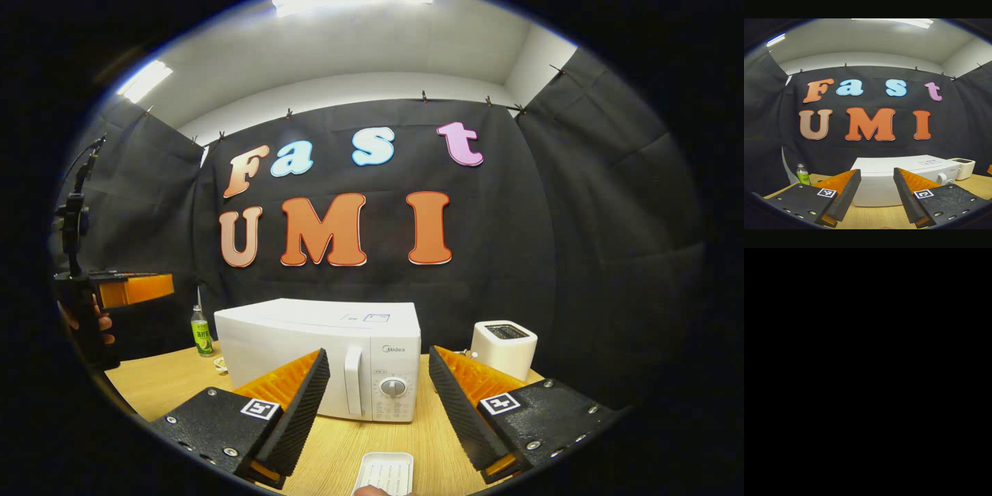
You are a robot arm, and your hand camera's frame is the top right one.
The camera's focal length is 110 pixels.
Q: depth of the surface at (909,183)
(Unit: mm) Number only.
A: 97
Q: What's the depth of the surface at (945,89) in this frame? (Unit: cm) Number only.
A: 74.7
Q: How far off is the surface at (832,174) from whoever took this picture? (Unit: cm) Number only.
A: 70.9
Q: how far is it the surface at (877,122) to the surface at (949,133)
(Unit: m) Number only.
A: 0.564
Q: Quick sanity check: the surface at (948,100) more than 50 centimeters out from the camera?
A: yes
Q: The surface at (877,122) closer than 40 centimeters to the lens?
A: no
